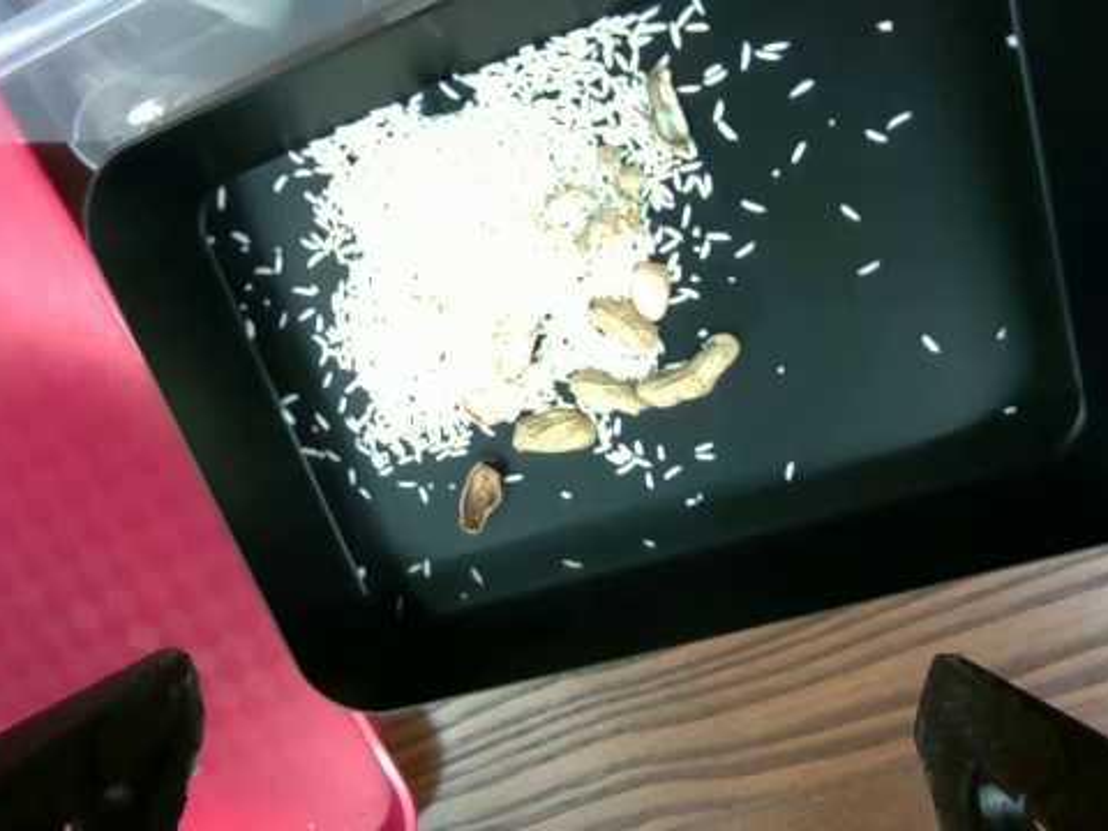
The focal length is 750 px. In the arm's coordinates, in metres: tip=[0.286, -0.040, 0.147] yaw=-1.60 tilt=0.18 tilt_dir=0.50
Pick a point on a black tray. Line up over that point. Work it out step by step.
Black tray: at (1030, 243)
Where the gripper would land: (604, 396)
Offset right in the picture ≈ 0.122 m
Offset up in the picture ≈ 0.049 m
Picture right, in the arm's axes = (cos(yaw), sin(yaw)) = (cos(-1.60), sin(-1.60)) = (-0.029, -1.000)
Picture up, in the arm's axes = (-sin(yaw), cos(yaw)) = (1.000, -0.029)
Move = offset right × picture right + offset up × picture up = 0.122 × (-0.029, -1.000) + 0.049 × (1.000, -0.029) = (0.045, -0.123) m
Target = tip + move = (0.286, -0.040) + (0.045, -0.123) = (0.331, -0.163) m
Length of the move = √(0.045² + (-0.123)²) = 0.131 m
Lined up before moving (within 0.02 m)? 0.131 ≥ 0.02, so no
